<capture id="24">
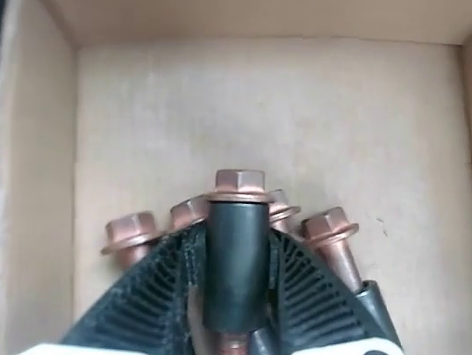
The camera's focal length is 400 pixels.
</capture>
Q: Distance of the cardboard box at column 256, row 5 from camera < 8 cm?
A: Nope.
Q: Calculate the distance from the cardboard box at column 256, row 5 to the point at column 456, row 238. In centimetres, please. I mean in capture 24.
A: 12.3
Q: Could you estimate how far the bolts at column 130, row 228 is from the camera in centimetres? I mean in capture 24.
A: 14.5
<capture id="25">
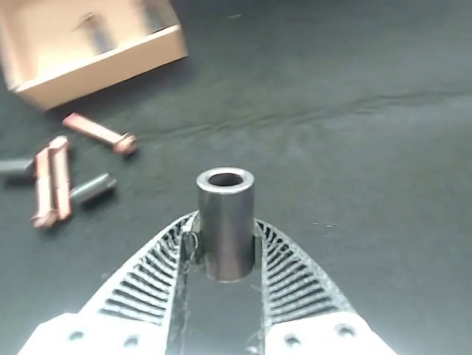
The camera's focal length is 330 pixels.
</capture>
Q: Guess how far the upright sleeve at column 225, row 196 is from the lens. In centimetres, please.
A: 11.5
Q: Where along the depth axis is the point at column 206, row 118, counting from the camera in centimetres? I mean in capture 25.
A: 33.7
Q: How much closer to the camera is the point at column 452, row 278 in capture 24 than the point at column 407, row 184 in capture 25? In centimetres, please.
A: 14.4
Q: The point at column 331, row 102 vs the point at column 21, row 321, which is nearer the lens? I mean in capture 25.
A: point at column 21, row 321
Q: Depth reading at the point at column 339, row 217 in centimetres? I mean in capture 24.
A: 14.7
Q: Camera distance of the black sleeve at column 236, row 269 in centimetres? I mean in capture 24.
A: 11.8
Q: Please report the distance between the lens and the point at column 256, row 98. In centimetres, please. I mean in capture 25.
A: 34.2
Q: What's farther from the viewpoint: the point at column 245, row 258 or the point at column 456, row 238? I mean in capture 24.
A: point at column 456, row 238
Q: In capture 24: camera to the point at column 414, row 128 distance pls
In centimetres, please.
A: 16.8
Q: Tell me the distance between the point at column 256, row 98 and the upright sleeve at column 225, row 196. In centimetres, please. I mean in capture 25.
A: 24.4
